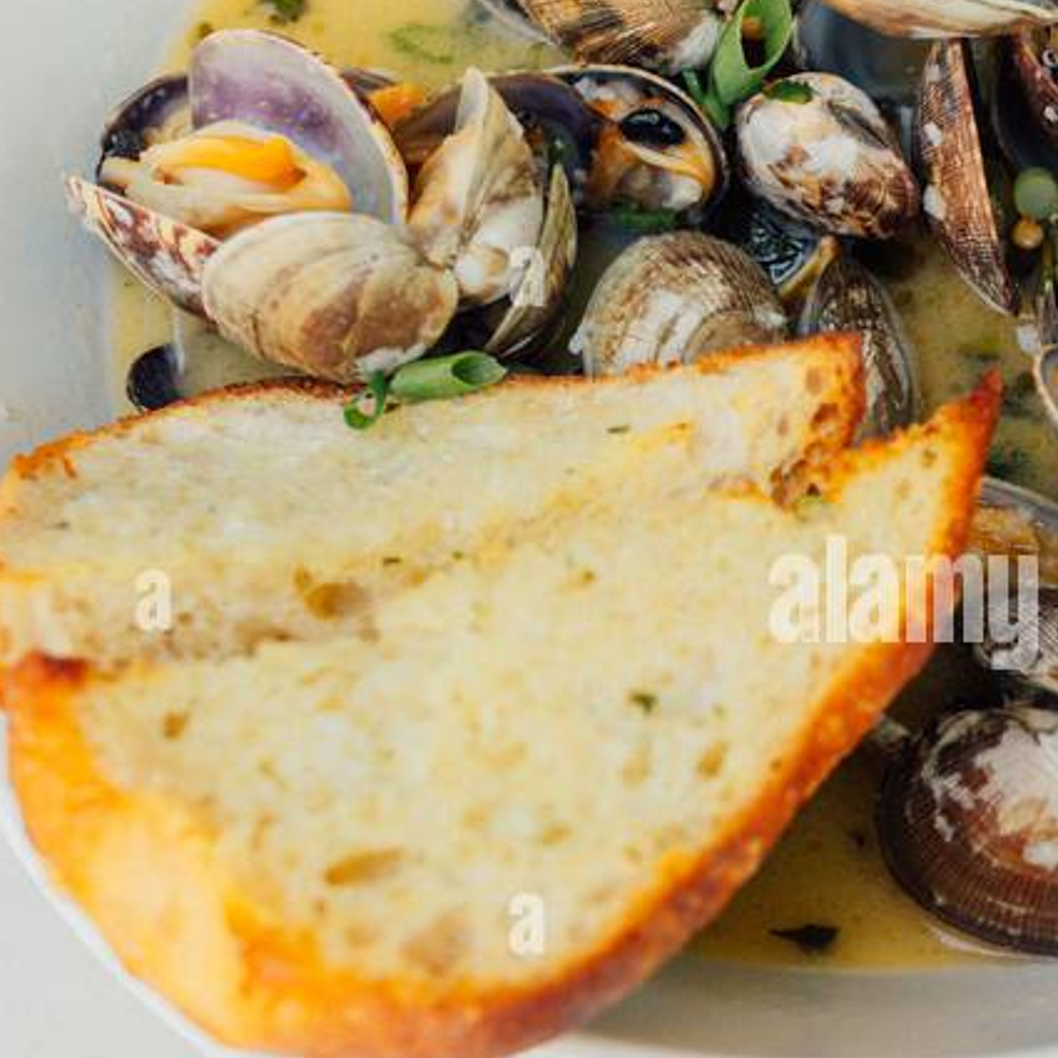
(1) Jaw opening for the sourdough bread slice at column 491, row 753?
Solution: 7.1 centimetres.
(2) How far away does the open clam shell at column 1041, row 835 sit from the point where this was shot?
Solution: 44.8 centimetres.
